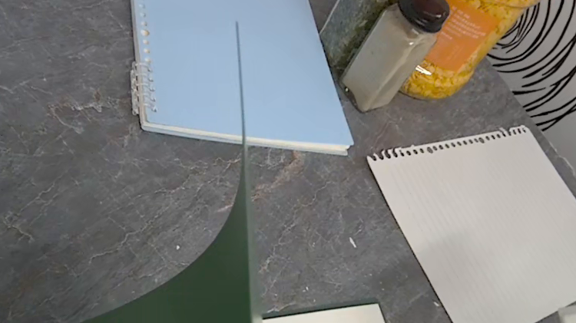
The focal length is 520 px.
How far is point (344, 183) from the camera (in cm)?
44.5
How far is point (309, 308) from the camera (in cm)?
37.0
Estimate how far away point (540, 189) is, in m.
0.549
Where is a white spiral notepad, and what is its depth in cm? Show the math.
Pixel: (514, 255)
Endpoints: (452, 140), (548, 315)
Size in pixels = √((548 - 452)² + (315 - 140)²) = 200 px
Real size ≈ 18.1 cm
Distance = focal length × real size / size in pixels = 520 × 18.1 / 200 = 47.1 cm
